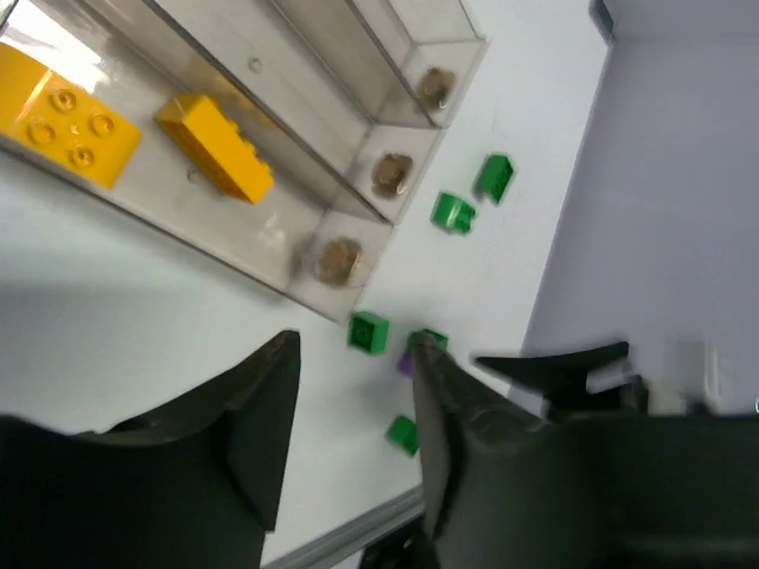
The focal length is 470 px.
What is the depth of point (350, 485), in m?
0.502
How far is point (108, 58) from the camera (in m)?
0.229
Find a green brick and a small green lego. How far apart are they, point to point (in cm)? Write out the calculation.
Green brick: at (496, 174), depth ≈ 50.2 cm
Small green lego: at (368, 331), depth ≈ 41.4 cm
Offset in the image plane ≈ 21.2 cm
Depth offset = 50.2 - 41.4 = 8.8 cm
Total distance = √(offset in the image plane² + depth offset²) = √(21.2² + 8.8²) = 23.0 cm
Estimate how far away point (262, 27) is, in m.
0.283
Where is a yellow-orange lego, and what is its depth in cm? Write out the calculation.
Pixel: (49, 115)
Opposite edges: (35, 152), (74, 85)
Apparent size = √((74 - 35)² + (152 - 85)²) = 78 px
Actual size ≈ 3.1 cm
Distance = focal length · actual size / apparent size = 470 · 3.1 / 78 = 18.7 cm
